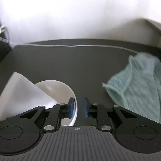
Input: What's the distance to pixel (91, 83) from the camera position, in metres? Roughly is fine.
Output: 0.24m.
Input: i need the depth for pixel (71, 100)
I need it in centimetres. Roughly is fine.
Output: 12cm.
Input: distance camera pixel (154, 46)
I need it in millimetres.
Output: 345mm.
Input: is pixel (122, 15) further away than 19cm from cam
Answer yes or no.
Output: Yes.
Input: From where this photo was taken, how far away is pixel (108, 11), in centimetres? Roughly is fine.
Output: 29cm.
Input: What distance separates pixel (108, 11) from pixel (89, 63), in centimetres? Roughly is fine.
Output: 24cm.
